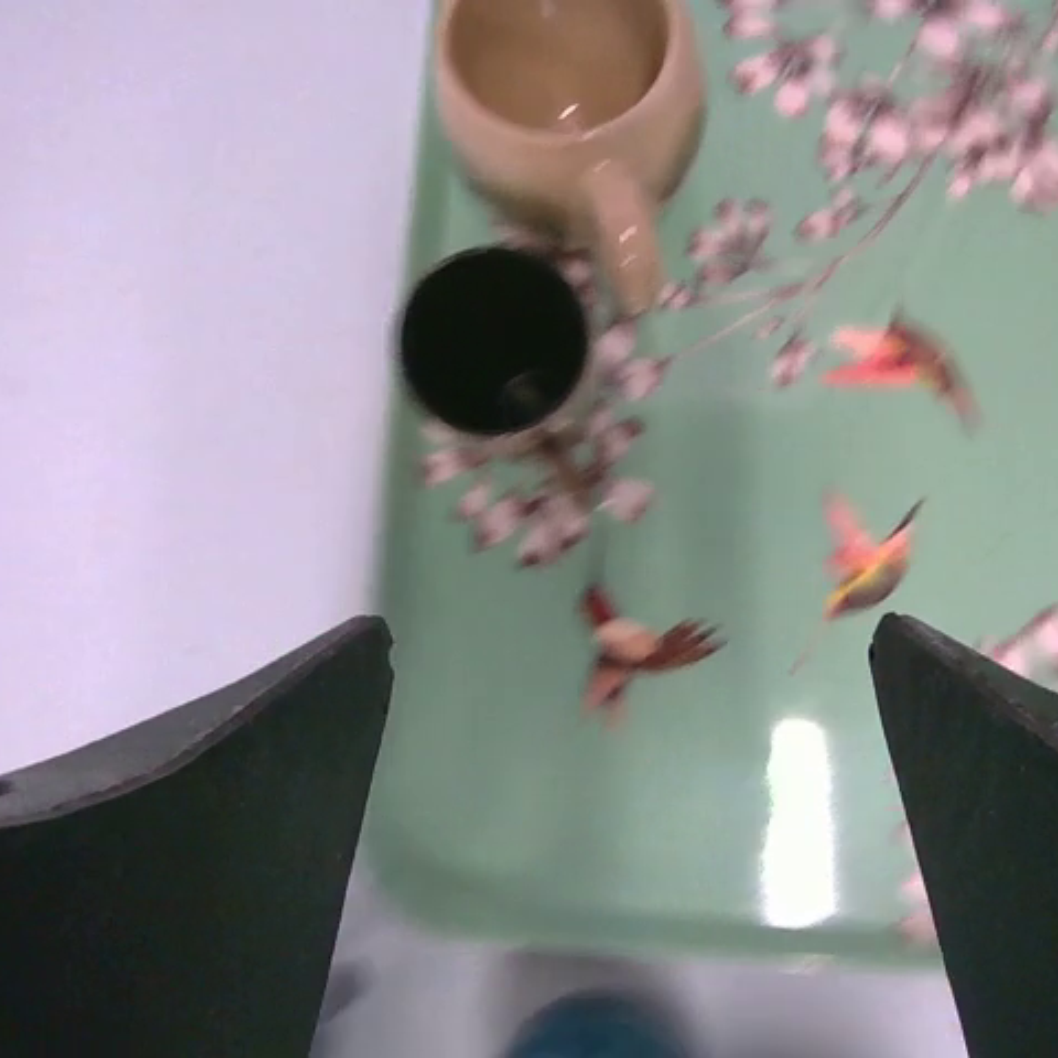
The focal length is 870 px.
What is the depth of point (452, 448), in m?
0.37
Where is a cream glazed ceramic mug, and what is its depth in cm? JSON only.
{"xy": [571, 100], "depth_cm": 34.4}
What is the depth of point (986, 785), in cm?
10.2
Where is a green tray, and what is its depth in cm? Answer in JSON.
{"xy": [719, 814], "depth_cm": 33.6}
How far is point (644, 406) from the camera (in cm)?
36.2
